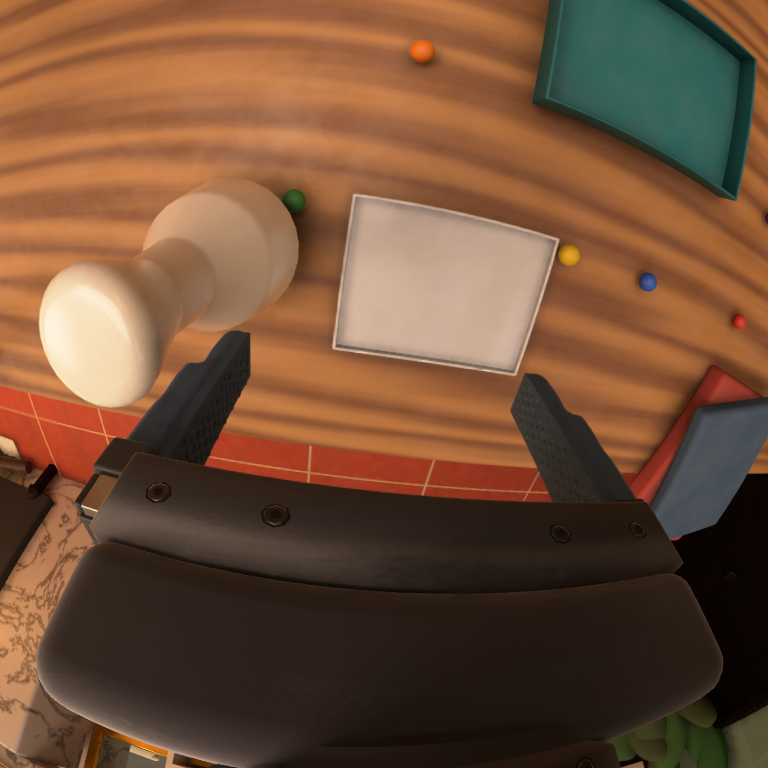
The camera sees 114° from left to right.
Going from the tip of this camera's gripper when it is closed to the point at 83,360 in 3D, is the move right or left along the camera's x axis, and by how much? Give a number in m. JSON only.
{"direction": "left", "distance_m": 0.117}

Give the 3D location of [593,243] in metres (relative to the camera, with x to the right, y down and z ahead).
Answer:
(0.195, -0.131, 0.306)

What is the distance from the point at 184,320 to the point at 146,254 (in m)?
0.04

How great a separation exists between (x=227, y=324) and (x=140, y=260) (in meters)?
0.09

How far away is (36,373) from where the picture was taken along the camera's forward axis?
1.188 ft

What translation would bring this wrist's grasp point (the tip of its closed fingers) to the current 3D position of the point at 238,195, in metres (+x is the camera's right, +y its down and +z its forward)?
(-0.091, -0.112, 0.054)

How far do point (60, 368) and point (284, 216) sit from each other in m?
0.17

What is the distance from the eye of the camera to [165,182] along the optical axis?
270 millimetres

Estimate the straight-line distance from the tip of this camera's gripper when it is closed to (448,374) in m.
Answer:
0.23

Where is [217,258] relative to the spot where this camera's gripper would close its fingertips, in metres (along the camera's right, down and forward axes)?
(-0.091, -0.063, 0.032)

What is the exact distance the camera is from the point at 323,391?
0.38 m

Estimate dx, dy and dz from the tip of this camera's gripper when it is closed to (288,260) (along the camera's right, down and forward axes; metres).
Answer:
(-0.067, -0.080, 0.094)

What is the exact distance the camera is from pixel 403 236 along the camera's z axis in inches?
11.92

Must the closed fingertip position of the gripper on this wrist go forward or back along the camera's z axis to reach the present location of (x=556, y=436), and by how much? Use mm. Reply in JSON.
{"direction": "back", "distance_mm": 31}

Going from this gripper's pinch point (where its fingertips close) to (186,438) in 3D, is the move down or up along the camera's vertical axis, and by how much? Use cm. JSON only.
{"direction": "down", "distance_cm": 1.8}

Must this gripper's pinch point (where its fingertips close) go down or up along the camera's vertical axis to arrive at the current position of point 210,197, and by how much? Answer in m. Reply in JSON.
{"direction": "up", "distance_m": 0.105}

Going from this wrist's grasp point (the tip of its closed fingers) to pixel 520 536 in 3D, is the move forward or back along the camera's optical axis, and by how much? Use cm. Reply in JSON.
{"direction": "back", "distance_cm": 9.2}

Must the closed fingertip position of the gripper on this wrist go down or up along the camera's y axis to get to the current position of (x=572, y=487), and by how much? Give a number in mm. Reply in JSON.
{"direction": "down", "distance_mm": 36}

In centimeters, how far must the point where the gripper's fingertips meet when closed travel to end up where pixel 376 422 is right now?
25.5

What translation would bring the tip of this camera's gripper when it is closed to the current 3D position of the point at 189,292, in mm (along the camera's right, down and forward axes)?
(-93, -39, 9)
